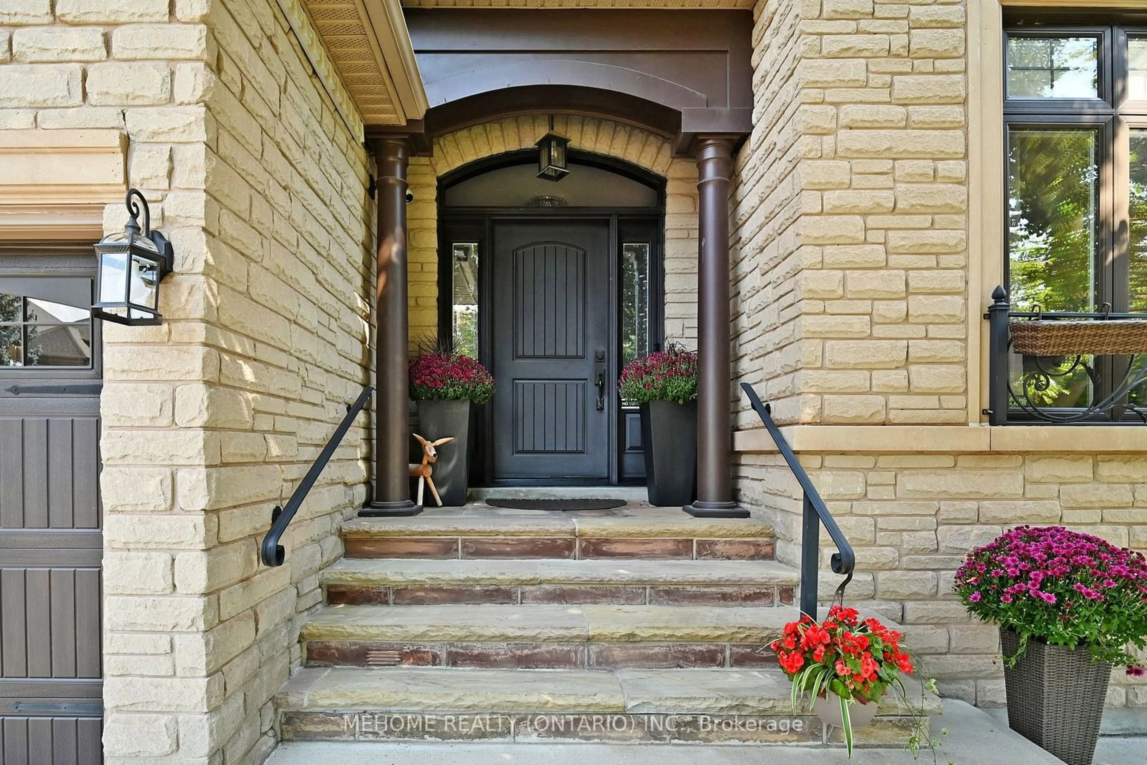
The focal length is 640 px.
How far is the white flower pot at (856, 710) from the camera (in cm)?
223.2
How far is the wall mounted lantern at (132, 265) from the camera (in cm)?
183.9
